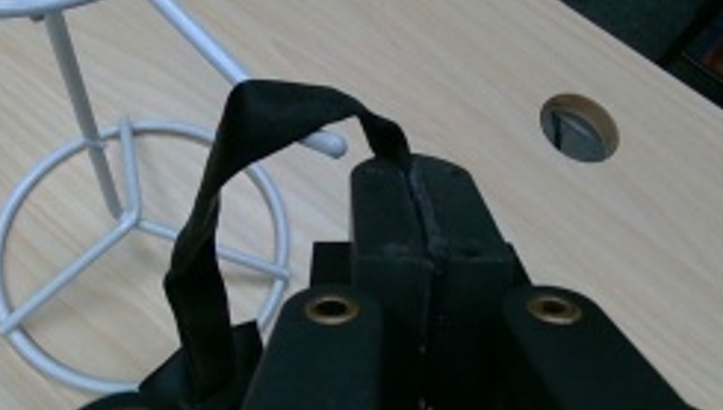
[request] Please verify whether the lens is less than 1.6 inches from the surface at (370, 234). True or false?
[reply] False.
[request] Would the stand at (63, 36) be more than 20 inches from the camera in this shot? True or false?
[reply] False.
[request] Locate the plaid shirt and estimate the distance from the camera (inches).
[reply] Not in this picture.
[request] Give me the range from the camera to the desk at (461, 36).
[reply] 15.6 inches.
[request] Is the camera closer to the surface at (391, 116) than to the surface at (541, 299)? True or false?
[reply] False.
